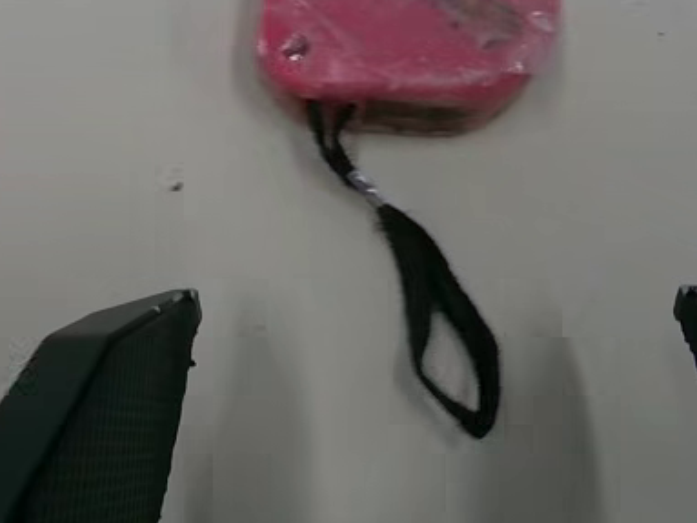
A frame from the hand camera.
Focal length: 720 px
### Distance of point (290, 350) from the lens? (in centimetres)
12.5cm or so.

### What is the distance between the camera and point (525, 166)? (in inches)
That's 5.5in.

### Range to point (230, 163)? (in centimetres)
About 13.8cm from the camera.

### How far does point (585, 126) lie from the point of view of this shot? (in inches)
Estimated at 5.6in.

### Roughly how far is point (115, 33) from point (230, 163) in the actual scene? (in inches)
Somewhere around 1.5in.

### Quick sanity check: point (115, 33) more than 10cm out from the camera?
yes

